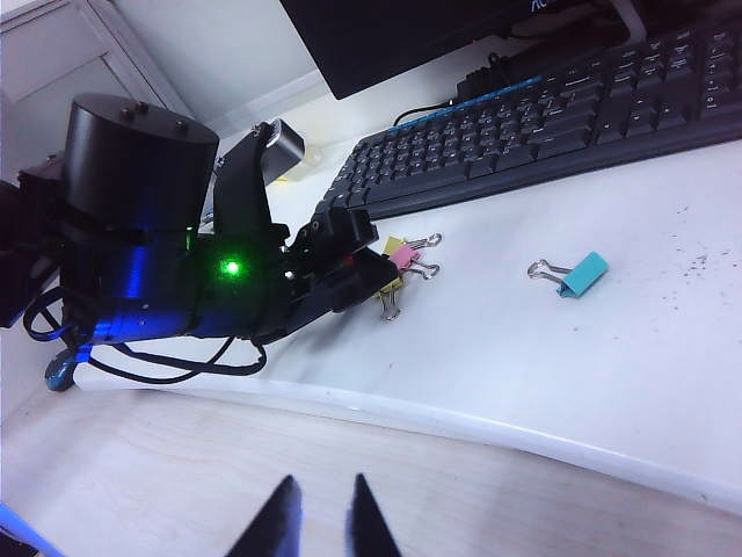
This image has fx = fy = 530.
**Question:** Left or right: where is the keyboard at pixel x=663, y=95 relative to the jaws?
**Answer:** right

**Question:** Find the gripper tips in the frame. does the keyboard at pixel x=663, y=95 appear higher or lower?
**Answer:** higher

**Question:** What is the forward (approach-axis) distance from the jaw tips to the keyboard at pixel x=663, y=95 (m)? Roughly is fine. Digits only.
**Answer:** 0.31

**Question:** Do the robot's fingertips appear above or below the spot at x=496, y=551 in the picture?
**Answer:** above

